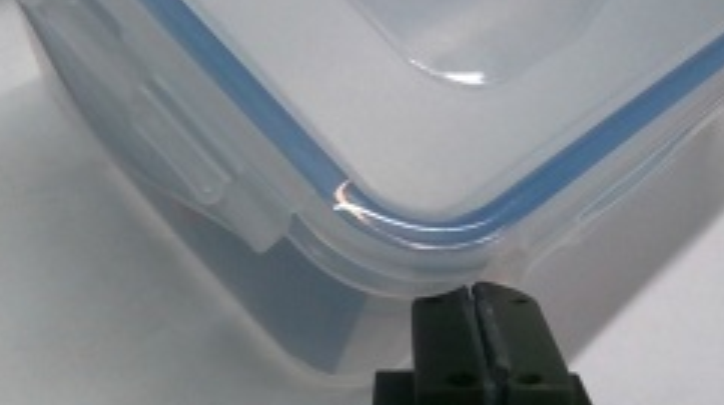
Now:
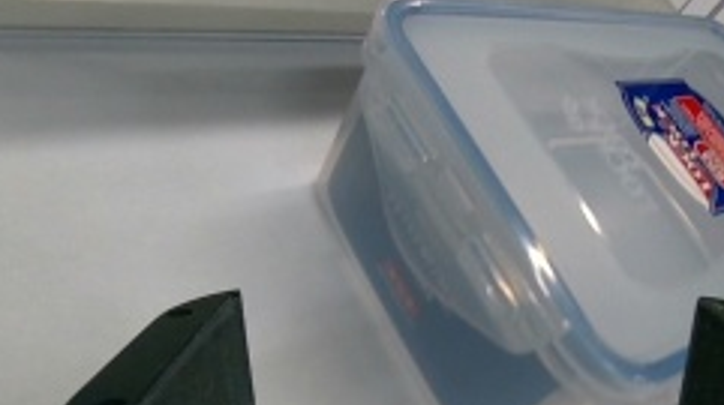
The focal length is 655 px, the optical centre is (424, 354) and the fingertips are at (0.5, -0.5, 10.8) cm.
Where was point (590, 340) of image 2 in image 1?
[359, 203]
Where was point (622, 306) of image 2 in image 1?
[428, 128]
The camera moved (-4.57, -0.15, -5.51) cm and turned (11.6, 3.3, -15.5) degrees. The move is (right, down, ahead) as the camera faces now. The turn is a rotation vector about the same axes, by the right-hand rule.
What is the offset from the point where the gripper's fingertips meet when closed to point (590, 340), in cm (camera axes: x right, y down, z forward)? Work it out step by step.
Same point in image 1: (359, 203)
Lens distortion: small
Without the rotation = (359, 203) rotated by (-11.6, -3.3, 15.5) degrees = (348, 320)
Shift in x = 348 − 590 = -242 px
Pixels from centre = 348 − 424 = -76 px
Depth = (focal length × move right − pixels from centre × move ahead) ÷ shift = (655 × (-4.57) − (-76) × (-5.51)) ÷ (-242) = (-2993.35 − 418.76) ÷ (-242) = -3412.11 ÷ (-242) = 14.1 cm
Right of the camera = (x − centre x) × depth ÷ focal length = (590 − 424) × 14.1 ÷ 655 = 3.6 cm
Down from the camera = (y − centre y) × depth ÷ focal length = (340 − 354) × 14.1 ÷ 655 = -0.3 cm
Offset = (right, down, depth) − fingertips = (3.6, -0.3, 14.1) − (0.5, -0.5, 10.8) = (3.1, 0.2, 3.3) cm
Would the fingertips close on that exact spot? no
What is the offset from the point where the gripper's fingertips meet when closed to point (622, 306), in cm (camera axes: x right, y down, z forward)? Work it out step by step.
Same point in image 1: (428, 128)
Lens distortion: small
Without the rotation = (428, 128) rotated by (-11.6, -3.3, 15.5) degrees = (431, 271)
Shift in x = 431 − 622 = -191 px
Pixels from centre = 431 − 424 = 7 px
Depth = (focal length × move right − pixels from centre × move ahead) ÷ shift = (655 × (-4.57) − 7 × (-5.51)) ÷ (-191) = (-2993.35 − (-38.57)) ÷ (-191) = -2954.78 ÷ (-191) = 15.5 cm
Right of the camera = (x − centre x) × depth ÷ focal length = (622 − 424) × 15.5 ÷ 655 = 4.7 cm
Down from the camera = (y − centre y) × depth ÷ focal length = (306 − 354) × 15.5 ÷ 655 = -1.1 cm
Offset = (right, down, depth) − fingertips = (4.7, -1.1, 15.5) − (0.5, -0.5, 10.8) = (4.2, -0.6, 4.7) cm
Would the fingertips close on that exact spot? no
